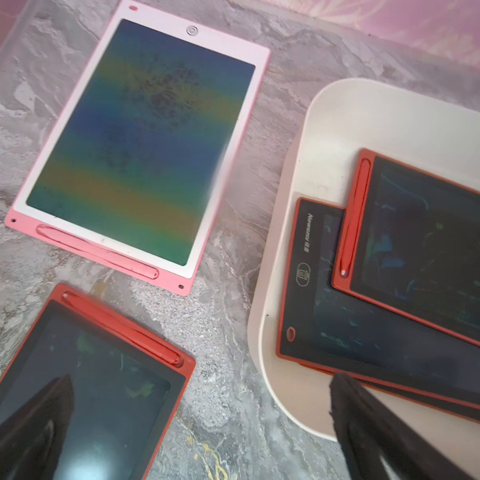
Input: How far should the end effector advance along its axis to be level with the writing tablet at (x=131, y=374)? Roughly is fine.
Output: 10 centimetres
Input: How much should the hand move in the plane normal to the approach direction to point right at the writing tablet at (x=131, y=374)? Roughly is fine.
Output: Left by 6 centimetres / down by 12 centimetres
